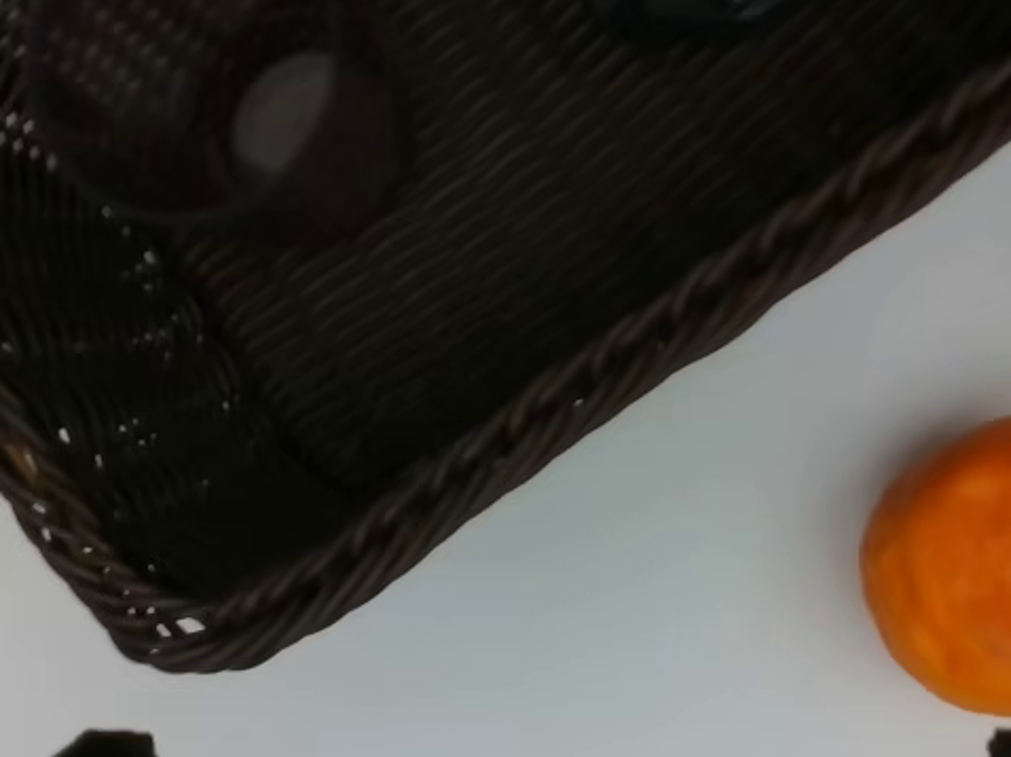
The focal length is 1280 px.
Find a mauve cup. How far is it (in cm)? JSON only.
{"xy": [208, 89], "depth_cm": 37.2}
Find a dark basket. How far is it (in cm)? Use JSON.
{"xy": [231, 428], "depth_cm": 35.6}
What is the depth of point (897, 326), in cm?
34.9
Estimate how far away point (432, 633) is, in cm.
37.5
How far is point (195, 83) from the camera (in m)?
0.371
